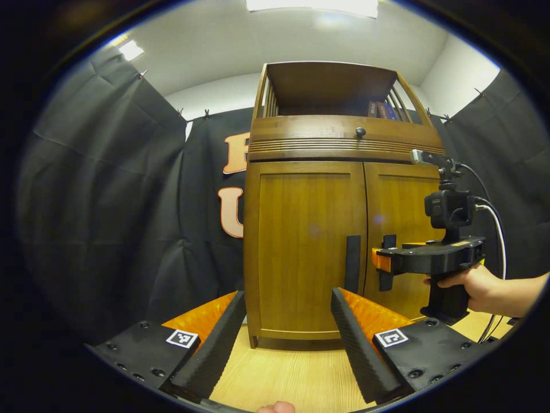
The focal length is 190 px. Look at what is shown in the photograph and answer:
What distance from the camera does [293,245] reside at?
40.1 cm

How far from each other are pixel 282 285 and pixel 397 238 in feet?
1.00

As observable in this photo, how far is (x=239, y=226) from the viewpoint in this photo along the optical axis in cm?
101.1

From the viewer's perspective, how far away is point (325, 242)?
0.39 m

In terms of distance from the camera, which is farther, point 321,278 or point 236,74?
point 236,74

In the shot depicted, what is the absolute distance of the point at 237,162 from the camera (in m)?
1.06

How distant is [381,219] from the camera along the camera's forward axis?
1.227ft

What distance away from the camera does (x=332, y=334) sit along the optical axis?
357 mm

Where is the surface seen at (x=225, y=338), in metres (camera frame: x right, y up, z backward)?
(-0.033, -0.092, -0.083)

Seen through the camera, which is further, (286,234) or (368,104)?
(368,104)

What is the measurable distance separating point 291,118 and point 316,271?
0.45 metres

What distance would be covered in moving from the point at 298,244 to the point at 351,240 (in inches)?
4.64

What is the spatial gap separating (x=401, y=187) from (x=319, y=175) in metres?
0.21

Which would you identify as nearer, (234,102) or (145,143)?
(145,143)

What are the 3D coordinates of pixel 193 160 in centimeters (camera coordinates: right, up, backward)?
(-56.4, 35.8, -113.7)

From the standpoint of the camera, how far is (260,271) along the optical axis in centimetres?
40.3

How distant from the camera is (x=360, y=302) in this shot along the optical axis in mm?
108

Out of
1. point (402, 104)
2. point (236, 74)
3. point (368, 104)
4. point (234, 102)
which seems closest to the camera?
point (402, 104)

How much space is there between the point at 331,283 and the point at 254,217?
25.1cm

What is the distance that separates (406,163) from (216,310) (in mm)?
520

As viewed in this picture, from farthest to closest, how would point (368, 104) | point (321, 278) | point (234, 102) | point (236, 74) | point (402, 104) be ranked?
point (236, 74) > point (234, 102) > point (368, 104) > point (402, 104) > point (321, 278)

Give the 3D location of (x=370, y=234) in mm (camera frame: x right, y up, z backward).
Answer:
(219, -72, -374)

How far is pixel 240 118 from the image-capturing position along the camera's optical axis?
1153 mm
